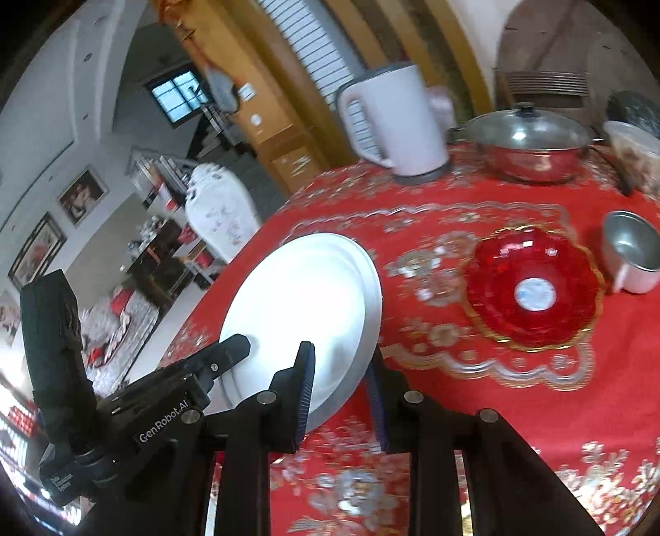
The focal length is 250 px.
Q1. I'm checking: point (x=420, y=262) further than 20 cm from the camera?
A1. Yes.

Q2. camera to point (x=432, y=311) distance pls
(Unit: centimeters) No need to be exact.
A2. ~26 cm.

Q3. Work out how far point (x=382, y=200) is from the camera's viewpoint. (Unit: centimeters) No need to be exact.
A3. ~48 cm.

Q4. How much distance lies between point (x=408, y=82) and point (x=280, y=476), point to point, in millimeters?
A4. ~600 mm.

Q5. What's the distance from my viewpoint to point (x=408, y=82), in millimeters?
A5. ~330 mm.

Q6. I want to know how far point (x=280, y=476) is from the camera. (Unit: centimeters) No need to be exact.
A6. ~20 cm.

